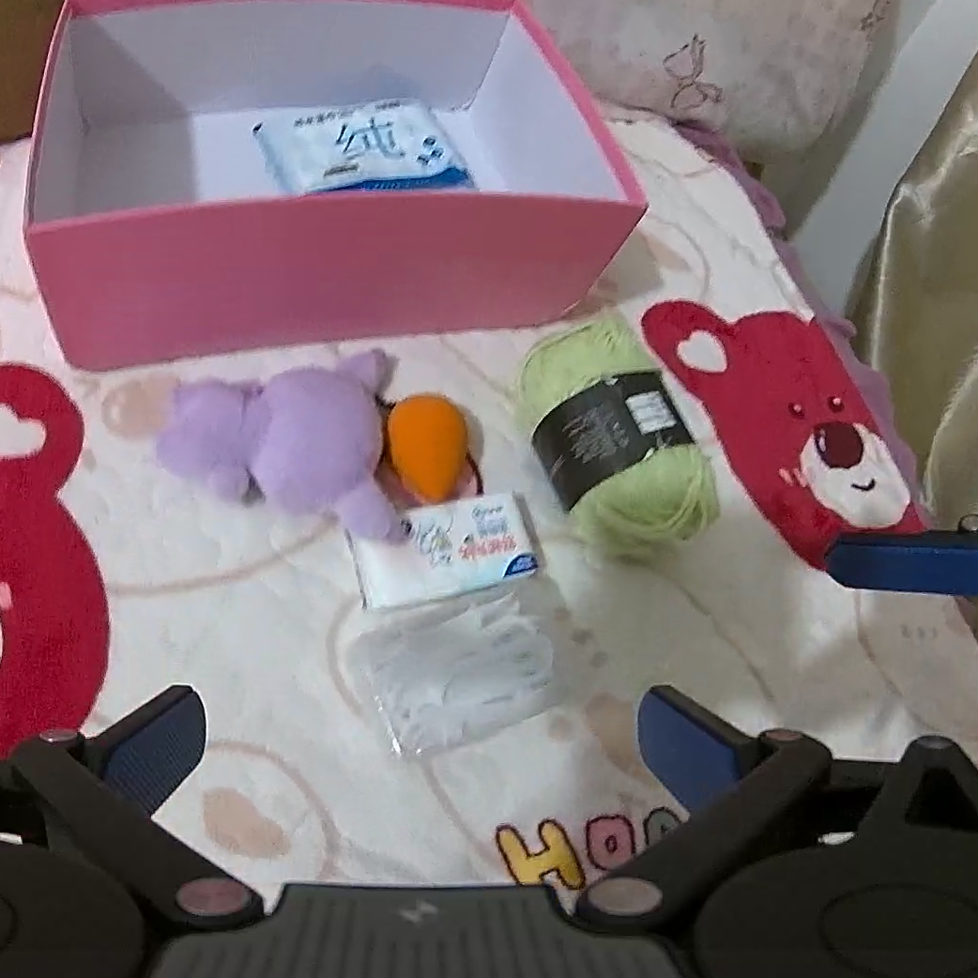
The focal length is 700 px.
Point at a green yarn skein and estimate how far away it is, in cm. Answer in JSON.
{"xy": [624, 445], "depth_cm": 29.9}
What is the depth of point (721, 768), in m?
0.101
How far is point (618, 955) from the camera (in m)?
0.049
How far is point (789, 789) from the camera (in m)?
0.076
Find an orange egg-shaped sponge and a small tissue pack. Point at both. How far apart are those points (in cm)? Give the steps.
Orange egg-shaped sponge: at (427, 445), depth ≈ 31.7 cm
Small tissue pack: at (455, 553), depth ≈ 31.0 cm
Difference in the image plane ≈ 5.0 cm
Depth difference = 31.7 - 31.0 = 0.7 cm
Total distance = √(difference in the image plane² + depth difference²) = √(5.0² + 0.7²) = 5.0 cm
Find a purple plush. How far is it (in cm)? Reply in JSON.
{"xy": [296, 440], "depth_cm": 29.9}
